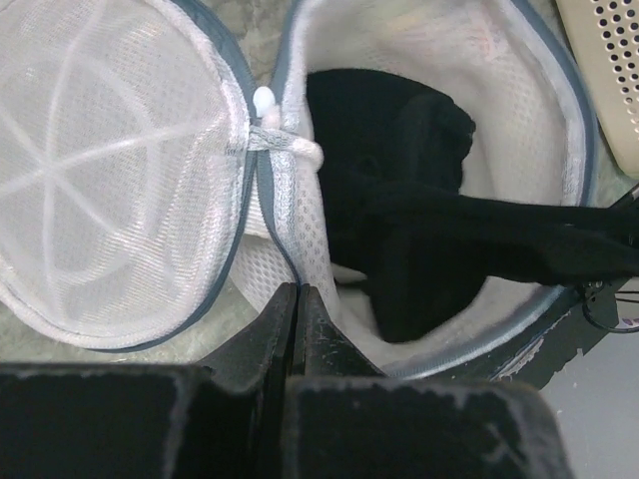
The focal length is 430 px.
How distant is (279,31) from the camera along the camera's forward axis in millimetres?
267

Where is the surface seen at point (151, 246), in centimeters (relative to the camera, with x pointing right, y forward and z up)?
(-6.6, 16.9, -0.3)

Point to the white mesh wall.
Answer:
[516, 80]

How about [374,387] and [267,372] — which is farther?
[267,372]

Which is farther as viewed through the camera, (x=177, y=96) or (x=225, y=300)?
(x=225, y=300)

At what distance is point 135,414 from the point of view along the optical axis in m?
0.032

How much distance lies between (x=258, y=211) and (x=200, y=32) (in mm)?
63

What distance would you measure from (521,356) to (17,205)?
0.400m

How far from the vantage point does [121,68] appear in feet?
0.507

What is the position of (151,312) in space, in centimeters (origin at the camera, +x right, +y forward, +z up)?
(-6.9, 17.7, -3.0)

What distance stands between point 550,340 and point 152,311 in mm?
380

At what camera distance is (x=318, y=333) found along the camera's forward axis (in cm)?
9.7

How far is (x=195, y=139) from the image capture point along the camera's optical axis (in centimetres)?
15.2

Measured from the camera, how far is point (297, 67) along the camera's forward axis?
157mm

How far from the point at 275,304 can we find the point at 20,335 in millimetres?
179

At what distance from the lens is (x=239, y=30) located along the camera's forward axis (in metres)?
0.255

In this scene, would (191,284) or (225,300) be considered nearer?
(191,284)

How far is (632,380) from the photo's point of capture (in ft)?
1.608
